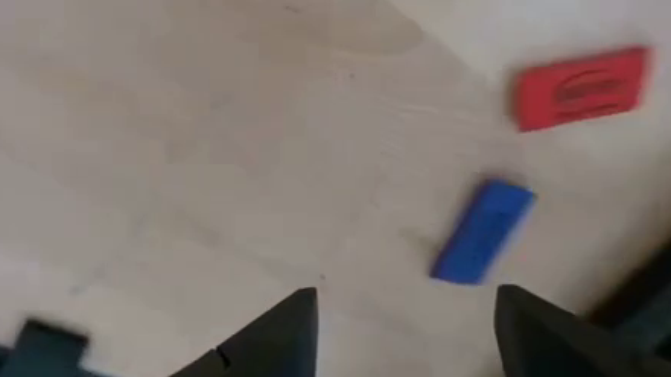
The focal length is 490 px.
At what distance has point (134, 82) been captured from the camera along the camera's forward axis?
0.510 feet

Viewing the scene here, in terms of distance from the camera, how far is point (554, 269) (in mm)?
216

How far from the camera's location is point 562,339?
7.4cm

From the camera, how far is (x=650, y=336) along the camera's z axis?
8.69 inches

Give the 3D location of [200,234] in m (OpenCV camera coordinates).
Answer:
(-0.050, 0.017, 0.184)

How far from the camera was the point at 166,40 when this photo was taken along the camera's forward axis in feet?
0.495

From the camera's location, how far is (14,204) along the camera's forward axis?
16.9 centimetres

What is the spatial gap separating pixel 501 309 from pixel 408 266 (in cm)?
10.5

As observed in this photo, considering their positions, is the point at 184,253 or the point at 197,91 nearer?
the point at 197,91

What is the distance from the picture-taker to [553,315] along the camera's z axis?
8.5cm

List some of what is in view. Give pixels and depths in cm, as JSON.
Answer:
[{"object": "red flat eraser", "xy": [580, 85], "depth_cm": 17.2}]

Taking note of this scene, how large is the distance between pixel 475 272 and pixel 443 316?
0.093 ft

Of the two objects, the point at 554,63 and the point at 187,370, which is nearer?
the point at 187,370

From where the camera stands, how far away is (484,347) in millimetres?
235

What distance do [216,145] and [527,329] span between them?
0.118m

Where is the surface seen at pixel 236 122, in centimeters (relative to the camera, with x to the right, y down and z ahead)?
(-3.2, -2.1, 16.6)

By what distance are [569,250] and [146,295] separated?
0.589 ft

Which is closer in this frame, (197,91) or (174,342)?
(197,91)
